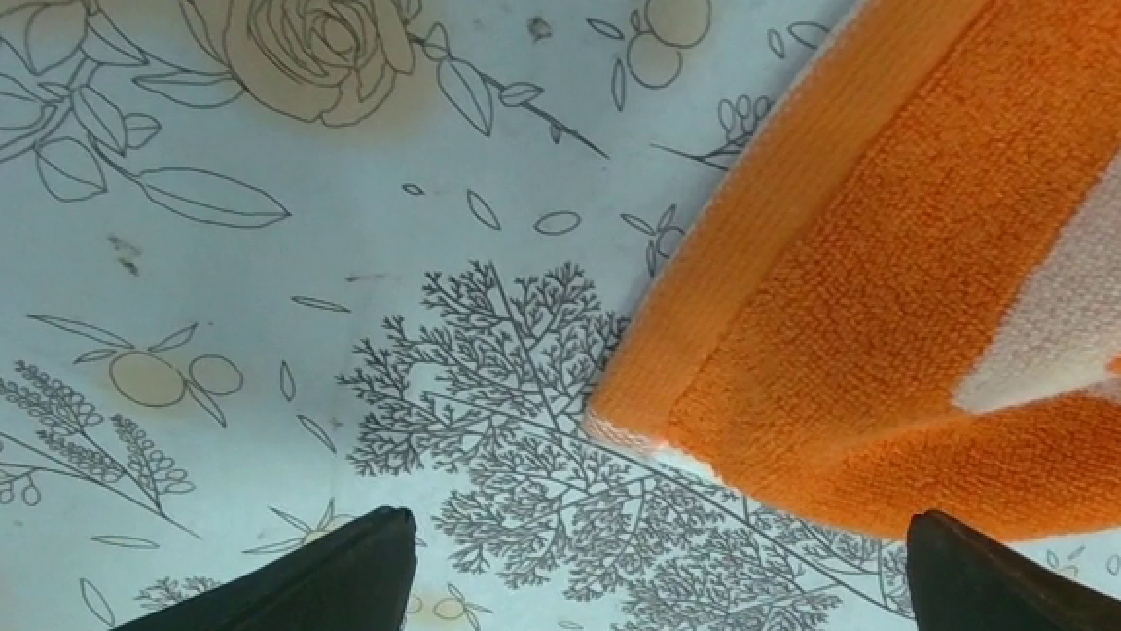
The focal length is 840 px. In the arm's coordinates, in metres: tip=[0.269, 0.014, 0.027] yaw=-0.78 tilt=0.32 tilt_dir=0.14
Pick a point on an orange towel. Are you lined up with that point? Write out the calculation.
Orange towel: pixel (1073, 293)
Going straight down, the gripper lands at: (639, 457)
Error right in the image ≈ 0.072 m
Error up in the image ≈ 0.038 m
Image right, in the arm's axes = (cos(yaw), sin(yaw)) = (cos(-0.78), sin(-0.78)) = (0.711, -0.703)
Image up, in the arm's axes = (-sin(yaw), cos(yaw)) = (0.703, 0.711)
Move = error right × image right + error up × image up = 0.072 × (0.711, -0.703) + 0.038 × (0.703, 0.711) = (0.078, -0.024) m
Target = tip + move = (0.269, 0.014) + (0.078, -0.024) = (0.347, -0.010) m
Distance to move = √(0.078² + (-0.024)²) = 0.082 m
Lined up (within 0.02 m)? 0.082 ≥ 0.02, so no
